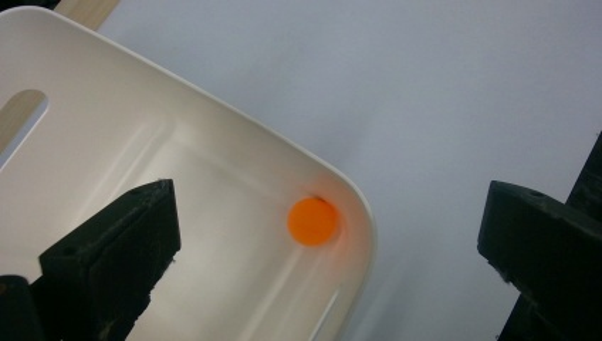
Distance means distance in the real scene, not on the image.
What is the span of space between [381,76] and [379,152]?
0.080m

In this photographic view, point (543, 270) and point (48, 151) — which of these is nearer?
point (543, 270)

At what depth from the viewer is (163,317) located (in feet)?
0.917

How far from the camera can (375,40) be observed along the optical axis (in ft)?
1.051

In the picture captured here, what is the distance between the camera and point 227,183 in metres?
0.298

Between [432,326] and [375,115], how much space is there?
196 mm

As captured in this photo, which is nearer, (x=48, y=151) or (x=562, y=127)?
(x=48, y=151)

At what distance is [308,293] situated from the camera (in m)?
0.276

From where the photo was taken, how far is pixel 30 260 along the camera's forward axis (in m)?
0.267

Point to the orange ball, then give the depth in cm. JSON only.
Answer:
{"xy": [313, 220], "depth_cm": 27.4}

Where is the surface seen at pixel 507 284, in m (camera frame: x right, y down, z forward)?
(0.177, 0.098, 0.262)

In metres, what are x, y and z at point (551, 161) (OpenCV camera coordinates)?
(0.227, -0.009, 0.277)

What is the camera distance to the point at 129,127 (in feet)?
0.978

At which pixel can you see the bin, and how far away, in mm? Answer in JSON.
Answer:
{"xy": [107, 142], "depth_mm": 288}

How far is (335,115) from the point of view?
1.012 ft

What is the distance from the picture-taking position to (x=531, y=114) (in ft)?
0.944

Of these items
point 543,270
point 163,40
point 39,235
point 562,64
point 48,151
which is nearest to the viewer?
point 543,270

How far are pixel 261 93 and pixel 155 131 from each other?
0.113 m

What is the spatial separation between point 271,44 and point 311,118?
9.5 centimetres
